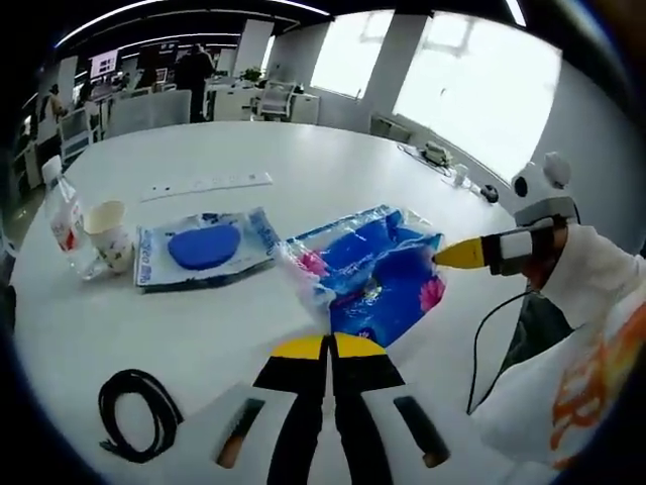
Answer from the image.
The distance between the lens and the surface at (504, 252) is 138 millimeters.
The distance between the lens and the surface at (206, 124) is 678 millimeters.
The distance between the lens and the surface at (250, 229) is 303 millimeters.
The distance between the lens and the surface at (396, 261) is 163 millimeters.
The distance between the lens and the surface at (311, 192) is 459 millimeters.
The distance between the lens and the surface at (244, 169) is 462 millimeters.
